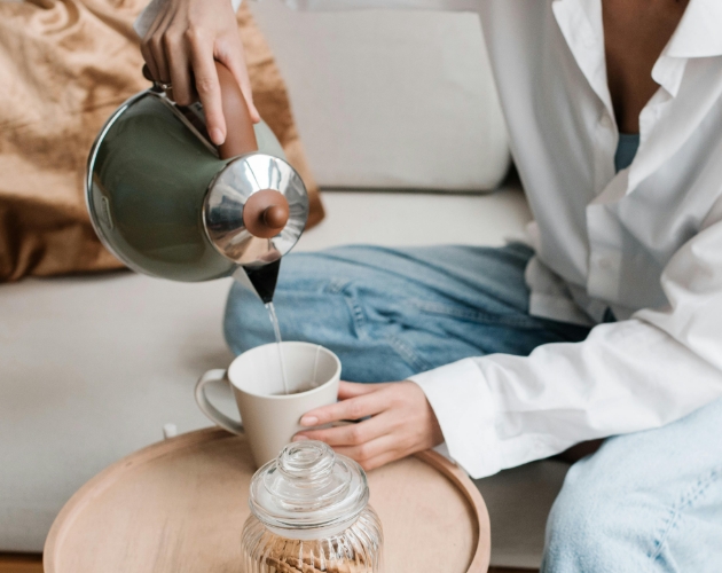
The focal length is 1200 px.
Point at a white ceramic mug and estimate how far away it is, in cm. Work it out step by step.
Pixel: (271, 394)
Opposite edges: (217, 423), (337, 358)
Size in the image = sqrt((337 - 217)^2 + (423 - 358)^2) = 136 px
Actual size: about 12.0 cm
Depth = focal length * actual size / size in the image = 1200 * 12.0 / 136 = 105.9 cm
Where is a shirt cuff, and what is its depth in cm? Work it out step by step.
Pixel: (464, 415)
Opposite edges: (445, 366), (487, 475)
Size in the image = sqrt((487 - 445)^2 + (475 - 366)^2) = 117 px
Actual size: about 10.7 cm
Depth = focal length * actual size / size in the image = 1200 * 10.7 / 117 = 109.7 cm
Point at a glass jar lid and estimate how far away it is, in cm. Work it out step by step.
Pixel: (308, 489)
Opposite edges: (249, 497), (367, 484)
Size in the image = sqrt((367 - 249)^2 + (497 - 484)^2) = 119 px
Actual size: about 8.6 cm
Depth = focal length * actual size / size in the image = 1200 * 8.6 / 119 = 86.7 cm
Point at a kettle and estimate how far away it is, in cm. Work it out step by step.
Pixel: (195, 190)
Opposite edges: (94, 144), (296, 238)
Size in the image = sqrt((296 - 94)^2 + (238 - 144)^2) = 223 px
Actual size: about 18.3 cm
Depth = focal length * actual size / size in the image = 1200 * 18.3 / 223 = 98.5 cm
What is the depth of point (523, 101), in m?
1.326
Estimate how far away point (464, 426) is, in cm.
109.5
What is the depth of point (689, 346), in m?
1.104
